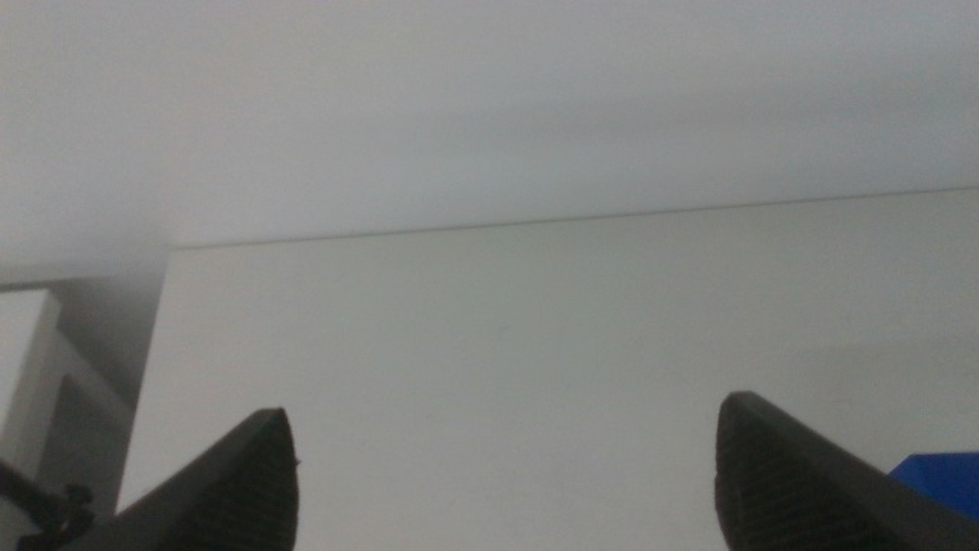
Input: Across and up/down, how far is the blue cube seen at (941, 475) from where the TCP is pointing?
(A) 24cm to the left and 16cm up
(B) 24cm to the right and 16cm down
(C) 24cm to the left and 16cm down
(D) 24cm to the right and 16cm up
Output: B
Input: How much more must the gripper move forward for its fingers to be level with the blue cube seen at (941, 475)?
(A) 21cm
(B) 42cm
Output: A
